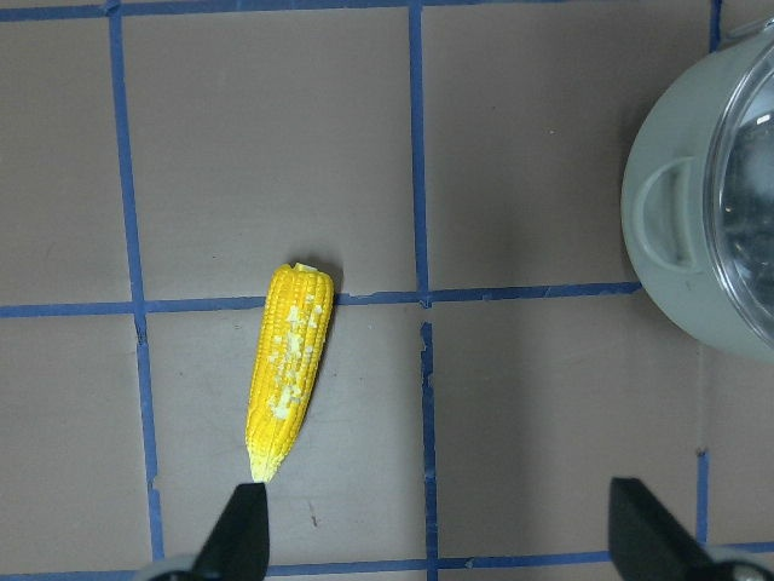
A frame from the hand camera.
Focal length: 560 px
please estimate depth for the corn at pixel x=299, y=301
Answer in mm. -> 424mm
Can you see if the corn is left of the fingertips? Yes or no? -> yes
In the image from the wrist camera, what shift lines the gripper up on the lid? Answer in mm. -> right 253mm; up 93mm
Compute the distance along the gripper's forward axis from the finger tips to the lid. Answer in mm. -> 281mm
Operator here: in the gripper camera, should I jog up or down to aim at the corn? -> up
